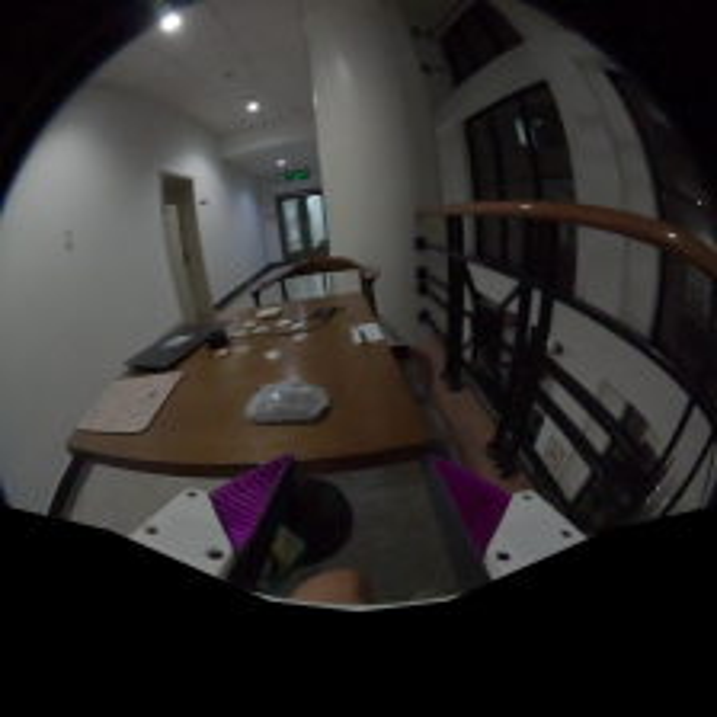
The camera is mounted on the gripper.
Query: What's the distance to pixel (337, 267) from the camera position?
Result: 157 cm
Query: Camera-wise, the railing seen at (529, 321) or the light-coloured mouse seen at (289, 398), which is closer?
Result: the light-coloured mouse
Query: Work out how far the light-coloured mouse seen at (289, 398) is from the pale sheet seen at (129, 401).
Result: 39 cm
